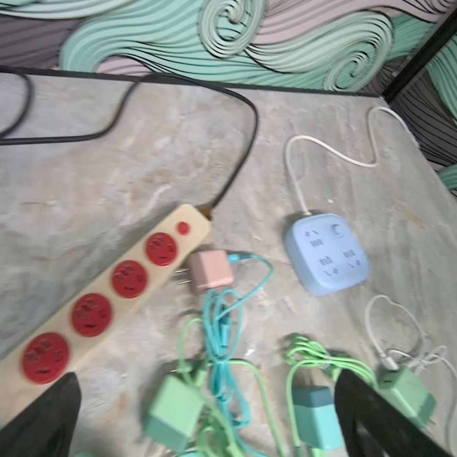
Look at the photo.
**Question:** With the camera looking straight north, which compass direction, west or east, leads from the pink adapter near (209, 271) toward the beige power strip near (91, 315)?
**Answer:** west

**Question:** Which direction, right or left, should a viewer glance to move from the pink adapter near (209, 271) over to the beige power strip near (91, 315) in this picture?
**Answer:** left

